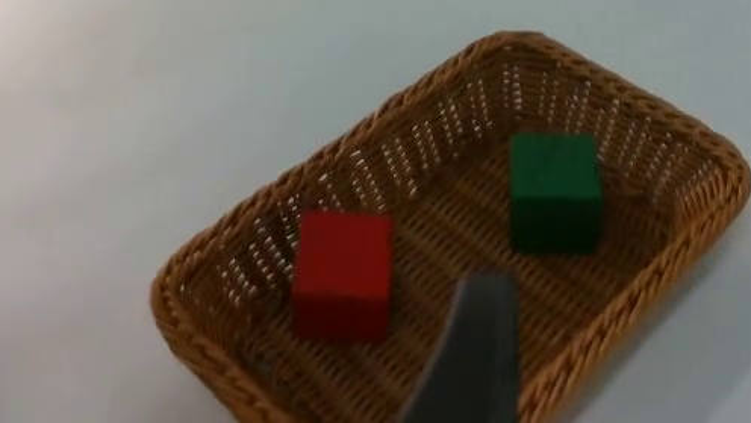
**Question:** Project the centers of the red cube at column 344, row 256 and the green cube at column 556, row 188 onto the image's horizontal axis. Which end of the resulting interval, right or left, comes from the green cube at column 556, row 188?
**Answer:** right

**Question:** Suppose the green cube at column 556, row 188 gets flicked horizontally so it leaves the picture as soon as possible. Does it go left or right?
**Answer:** right

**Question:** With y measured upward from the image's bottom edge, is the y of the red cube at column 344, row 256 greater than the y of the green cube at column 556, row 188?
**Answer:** no

